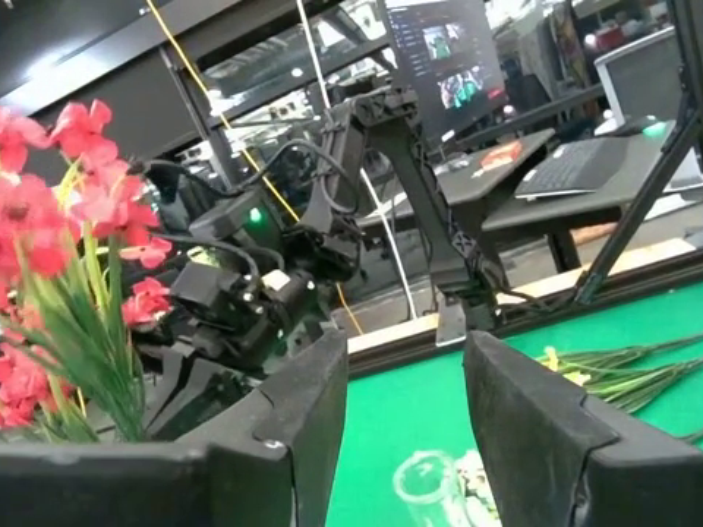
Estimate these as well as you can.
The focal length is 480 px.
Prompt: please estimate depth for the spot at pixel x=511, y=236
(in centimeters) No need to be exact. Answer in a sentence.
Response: The estimated depth of the spot at pixel x=511, y=236 from the camera is 106 centimeters.

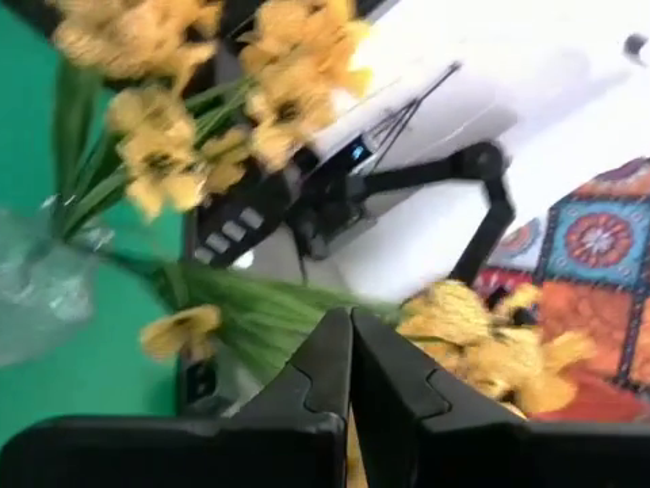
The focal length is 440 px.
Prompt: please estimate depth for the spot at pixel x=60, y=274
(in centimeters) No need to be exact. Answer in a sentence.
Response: The estimated depth of the spot at pixel x=60, y=274 from the camera is 24 centimeters.

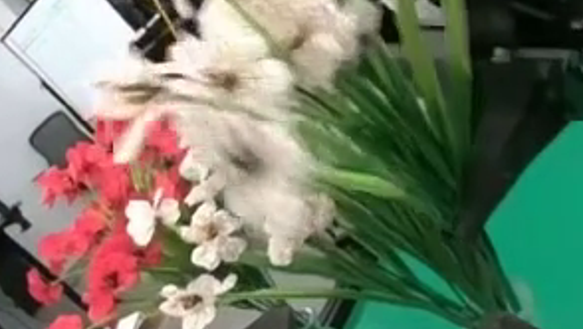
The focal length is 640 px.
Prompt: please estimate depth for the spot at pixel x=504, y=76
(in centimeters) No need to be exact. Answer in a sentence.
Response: The estimated depth of the spot at pixel x=504, y=76 from the camera is 26 centimeters.

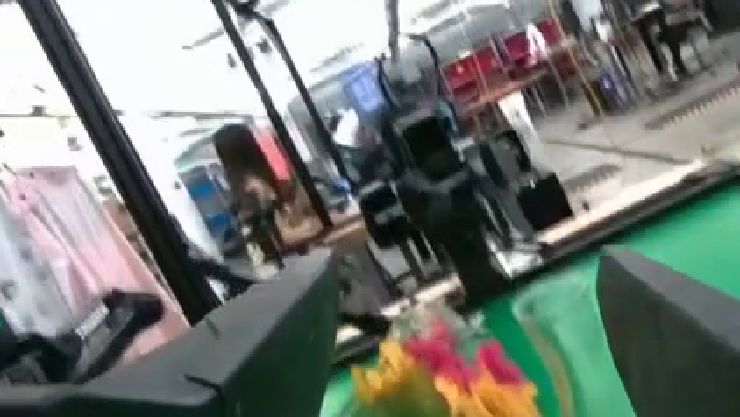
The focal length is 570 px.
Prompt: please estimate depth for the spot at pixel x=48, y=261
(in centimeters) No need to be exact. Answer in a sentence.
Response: The estimated depth of the spot at pixel x=48, y=261 from the camera is 301 centimeters.

